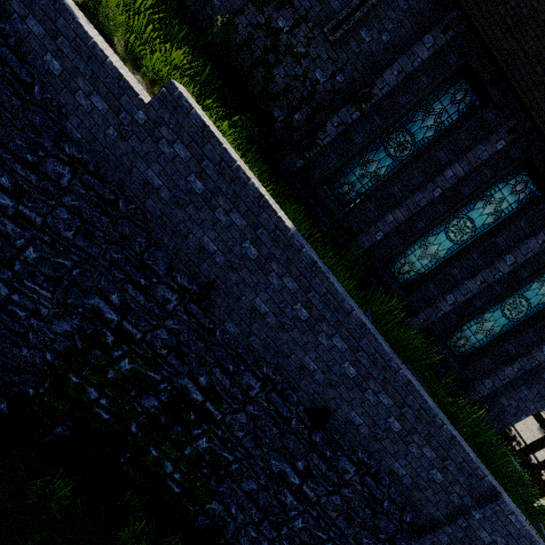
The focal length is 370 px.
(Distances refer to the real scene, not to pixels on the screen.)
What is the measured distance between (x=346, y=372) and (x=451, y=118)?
24.9 ft

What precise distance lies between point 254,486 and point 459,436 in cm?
442

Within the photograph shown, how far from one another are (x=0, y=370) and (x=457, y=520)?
31.8 feet

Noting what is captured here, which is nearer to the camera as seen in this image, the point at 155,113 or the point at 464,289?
the point at 155,113

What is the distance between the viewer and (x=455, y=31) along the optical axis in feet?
29.3

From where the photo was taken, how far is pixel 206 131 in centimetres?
654

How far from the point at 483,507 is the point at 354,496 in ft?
8.80

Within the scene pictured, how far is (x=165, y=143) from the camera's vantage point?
6.73 m

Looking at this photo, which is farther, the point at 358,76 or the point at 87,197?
the point at 358,76

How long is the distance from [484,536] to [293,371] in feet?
17.9

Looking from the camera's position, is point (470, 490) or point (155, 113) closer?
point (155, 113)

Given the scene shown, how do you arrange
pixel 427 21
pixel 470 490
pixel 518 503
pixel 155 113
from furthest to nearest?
pixel 427 21 > pixel 518 503 > pixel 470 490 > pixel 155 113

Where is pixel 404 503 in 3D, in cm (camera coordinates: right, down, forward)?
(285, 497, 743)

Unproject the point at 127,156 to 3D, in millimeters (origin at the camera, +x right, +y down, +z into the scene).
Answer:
(-2531, -2048, 6912)

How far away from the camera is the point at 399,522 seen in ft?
24.3

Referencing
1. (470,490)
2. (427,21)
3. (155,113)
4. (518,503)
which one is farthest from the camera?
(427,21)

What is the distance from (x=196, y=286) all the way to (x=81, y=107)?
3659 millimetres

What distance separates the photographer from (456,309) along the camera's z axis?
1058 cm

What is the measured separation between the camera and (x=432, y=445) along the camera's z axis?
7021 millimetres

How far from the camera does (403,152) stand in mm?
10179

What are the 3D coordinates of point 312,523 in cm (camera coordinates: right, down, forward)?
(86, 537, 755)

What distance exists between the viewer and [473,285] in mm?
10119

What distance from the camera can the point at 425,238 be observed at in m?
10.5
